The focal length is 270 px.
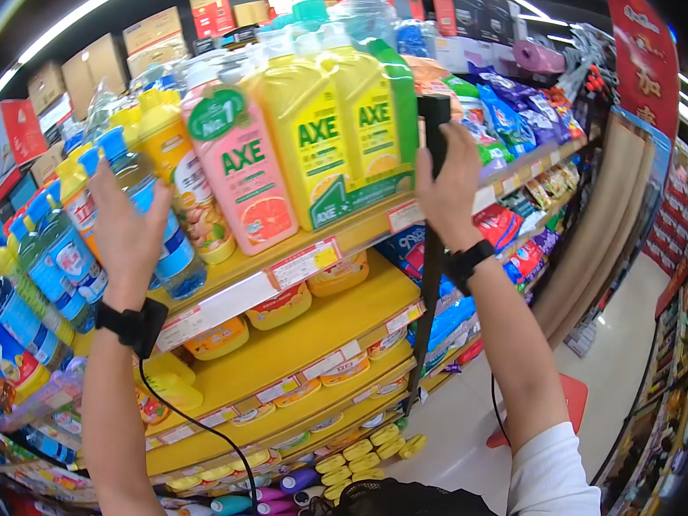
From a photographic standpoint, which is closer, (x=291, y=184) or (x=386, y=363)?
(x=291, y=184)

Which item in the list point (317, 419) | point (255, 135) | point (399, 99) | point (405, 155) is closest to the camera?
point (255, 135)

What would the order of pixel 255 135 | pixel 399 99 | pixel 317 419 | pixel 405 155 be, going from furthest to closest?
pixel 317 419
pixel 405 155
pixel 399 99
pixel 255 135

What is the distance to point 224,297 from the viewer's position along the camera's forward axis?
1.006ft

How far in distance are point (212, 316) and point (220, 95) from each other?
0.26 metres

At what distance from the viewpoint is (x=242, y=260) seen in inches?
13.42

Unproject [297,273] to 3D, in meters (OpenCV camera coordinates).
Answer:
(-0.060, 0.020, 0.340)

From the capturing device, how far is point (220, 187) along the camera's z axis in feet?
0.88

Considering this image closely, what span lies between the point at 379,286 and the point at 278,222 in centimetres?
35.0

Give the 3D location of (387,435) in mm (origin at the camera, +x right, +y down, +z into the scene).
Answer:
(229, 886, 1120)

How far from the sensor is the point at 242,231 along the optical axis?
30.6 centimetres

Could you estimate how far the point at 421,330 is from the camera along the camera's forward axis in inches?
26.69

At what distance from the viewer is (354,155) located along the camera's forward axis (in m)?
0.32

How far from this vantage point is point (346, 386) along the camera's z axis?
69.3 cm

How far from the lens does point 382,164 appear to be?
34.6 cm

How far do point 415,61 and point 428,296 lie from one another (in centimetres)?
50.7

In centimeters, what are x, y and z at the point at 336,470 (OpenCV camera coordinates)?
(-2.0, 98.9, 96.1)

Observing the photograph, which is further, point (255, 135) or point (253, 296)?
point (253, 296)

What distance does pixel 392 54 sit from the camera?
0.28 meters

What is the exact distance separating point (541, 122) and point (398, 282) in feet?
2.33

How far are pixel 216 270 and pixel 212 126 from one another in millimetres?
189

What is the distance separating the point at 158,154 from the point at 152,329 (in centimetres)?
19.9

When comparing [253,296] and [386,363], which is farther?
[386,363]
